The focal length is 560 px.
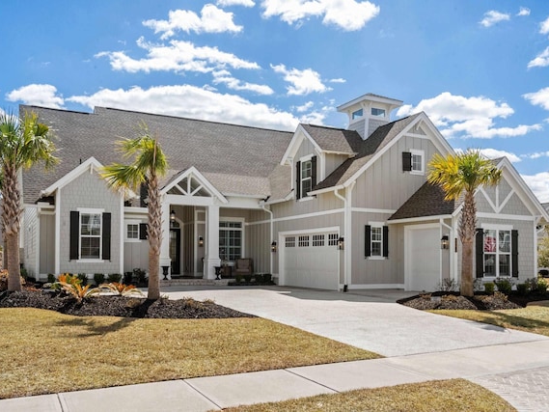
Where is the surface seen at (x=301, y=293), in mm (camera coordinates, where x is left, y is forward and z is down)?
(-929, 19364, 3025)

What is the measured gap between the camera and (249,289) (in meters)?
21.0

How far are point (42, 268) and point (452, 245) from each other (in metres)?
14.6

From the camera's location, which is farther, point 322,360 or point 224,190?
point 224,190

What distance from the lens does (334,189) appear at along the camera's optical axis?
20.6 m

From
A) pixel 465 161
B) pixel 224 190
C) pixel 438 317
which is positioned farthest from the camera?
pixel 224 190

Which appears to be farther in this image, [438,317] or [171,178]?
[171,178]

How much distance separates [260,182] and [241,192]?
1.93 m

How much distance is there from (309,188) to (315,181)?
0.59m

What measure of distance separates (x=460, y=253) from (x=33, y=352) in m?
14.3

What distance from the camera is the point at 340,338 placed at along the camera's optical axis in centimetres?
1064

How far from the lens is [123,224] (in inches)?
858

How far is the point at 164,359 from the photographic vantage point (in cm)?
841

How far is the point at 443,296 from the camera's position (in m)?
15.9

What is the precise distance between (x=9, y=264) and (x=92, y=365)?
7.97m

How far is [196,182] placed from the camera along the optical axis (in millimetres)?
23382

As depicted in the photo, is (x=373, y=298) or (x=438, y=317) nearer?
(x=438, y=317)

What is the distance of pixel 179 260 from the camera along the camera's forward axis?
87.0 ft

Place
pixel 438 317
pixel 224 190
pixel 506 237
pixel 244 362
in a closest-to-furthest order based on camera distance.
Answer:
pixel 244 362
pixel 438 317
pixel 506 237
pixel 224 190

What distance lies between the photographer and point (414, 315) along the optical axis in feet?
45.8

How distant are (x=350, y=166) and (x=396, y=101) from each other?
4.94 metres

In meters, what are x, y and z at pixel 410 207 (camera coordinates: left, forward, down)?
(-5.03, 20.84, 0.07)

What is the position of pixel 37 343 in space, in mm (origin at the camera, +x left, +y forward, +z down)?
(3914, 9188, 2259)
